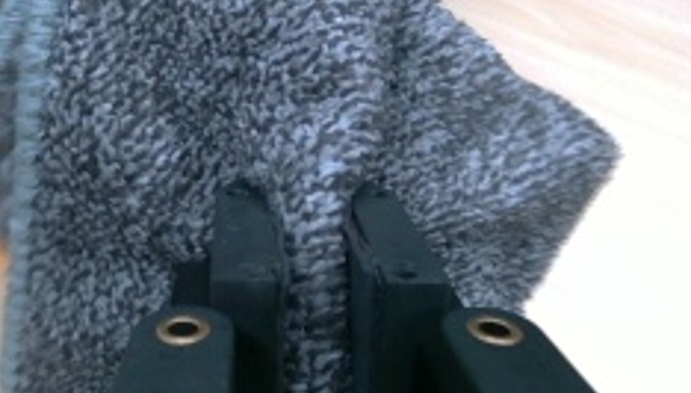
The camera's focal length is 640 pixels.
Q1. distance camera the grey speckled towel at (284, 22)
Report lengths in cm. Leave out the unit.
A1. 10.1

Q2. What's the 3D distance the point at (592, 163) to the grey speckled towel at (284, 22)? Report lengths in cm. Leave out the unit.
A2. 6.1

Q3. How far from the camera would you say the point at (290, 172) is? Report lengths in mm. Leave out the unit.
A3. 95

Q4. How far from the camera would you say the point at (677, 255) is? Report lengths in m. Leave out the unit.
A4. 0.250

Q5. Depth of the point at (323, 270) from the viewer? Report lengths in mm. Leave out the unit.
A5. 91

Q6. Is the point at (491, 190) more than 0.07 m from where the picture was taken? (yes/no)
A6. yes

